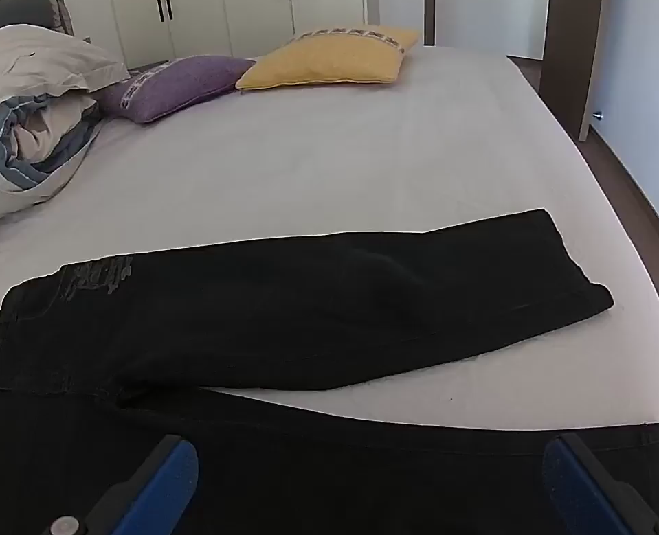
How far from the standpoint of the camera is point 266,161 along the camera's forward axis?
749 mm

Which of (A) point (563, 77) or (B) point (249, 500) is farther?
(A) point (563, 77)

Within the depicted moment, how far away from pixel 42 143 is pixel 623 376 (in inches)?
42.89

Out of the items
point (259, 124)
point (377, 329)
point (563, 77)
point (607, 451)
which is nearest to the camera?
point (607, 451)

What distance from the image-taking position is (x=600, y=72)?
6.321ft

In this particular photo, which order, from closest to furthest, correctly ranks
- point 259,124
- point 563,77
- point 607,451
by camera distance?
point 607,451, point 259,124, point 563,77

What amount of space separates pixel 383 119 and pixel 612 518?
34.22 inches

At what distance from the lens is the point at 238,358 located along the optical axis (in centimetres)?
39.6

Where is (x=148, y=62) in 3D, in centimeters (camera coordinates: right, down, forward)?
(-140.8, -159.7, 276.3)

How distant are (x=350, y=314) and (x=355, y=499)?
7.51 inches

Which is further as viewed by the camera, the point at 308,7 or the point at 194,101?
the point at 308,7

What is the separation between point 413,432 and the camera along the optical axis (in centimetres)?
32.5

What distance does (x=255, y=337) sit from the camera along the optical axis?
1.361ft

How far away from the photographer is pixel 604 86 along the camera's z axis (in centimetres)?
187.7

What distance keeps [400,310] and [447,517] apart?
211 mm

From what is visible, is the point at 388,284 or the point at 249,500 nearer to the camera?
the point at 249,500

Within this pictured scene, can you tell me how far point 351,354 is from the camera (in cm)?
39.0

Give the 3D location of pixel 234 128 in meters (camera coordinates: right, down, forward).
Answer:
(-0.216, -0.315, 0.900)

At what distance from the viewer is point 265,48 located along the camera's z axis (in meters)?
2.753

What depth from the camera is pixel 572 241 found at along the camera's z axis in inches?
20.03

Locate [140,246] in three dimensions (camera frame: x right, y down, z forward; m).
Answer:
(-0.290, -0.037, 0.603)

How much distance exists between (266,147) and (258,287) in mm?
418

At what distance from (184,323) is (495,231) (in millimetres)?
388
